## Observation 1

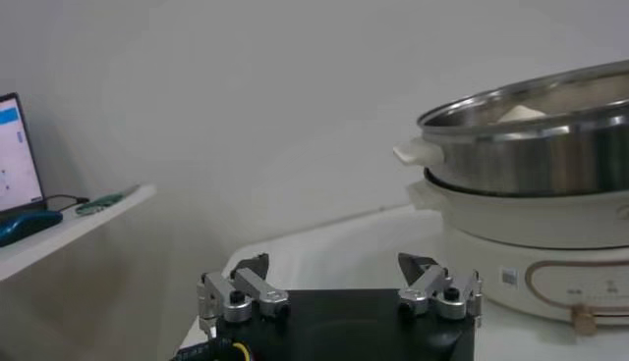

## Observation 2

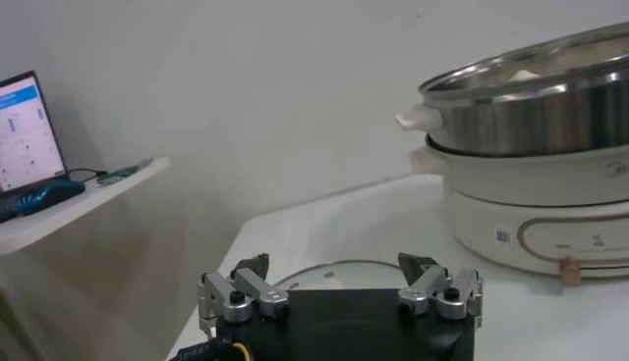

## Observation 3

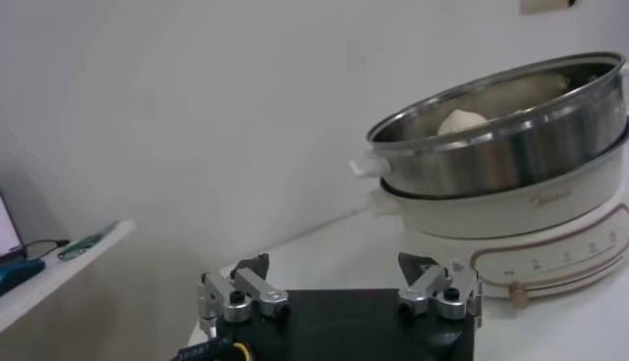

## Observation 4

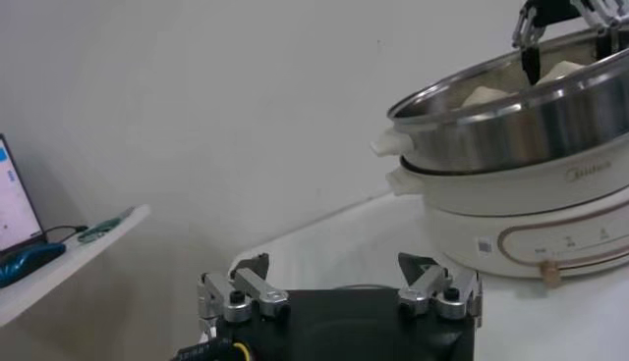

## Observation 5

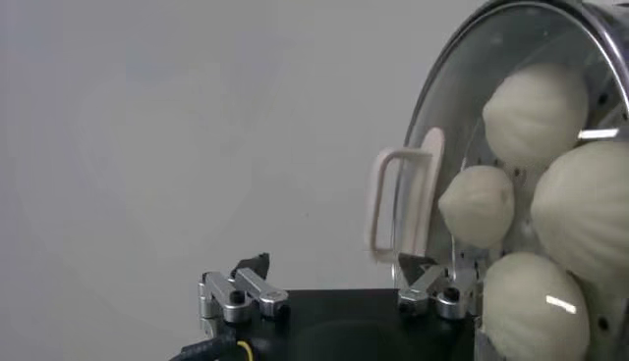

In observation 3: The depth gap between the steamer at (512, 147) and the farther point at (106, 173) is 42.8 cm.
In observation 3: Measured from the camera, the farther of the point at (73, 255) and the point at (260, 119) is the point at (260, 119).
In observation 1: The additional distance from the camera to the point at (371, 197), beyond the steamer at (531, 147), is 45.6 cm.
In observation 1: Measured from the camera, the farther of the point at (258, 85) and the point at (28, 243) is the point at (258, 85).
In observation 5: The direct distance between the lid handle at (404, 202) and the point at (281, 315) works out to 23.8 cm.
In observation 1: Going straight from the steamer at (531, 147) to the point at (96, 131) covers 81.2 cm.
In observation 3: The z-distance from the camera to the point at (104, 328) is 83.5 cm.
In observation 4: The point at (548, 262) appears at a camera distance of 33.4 cm.
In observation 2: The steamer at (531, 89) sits 28.0 cm from the camera.
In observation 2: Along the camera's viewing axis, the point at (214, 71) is 70.1 cm out.
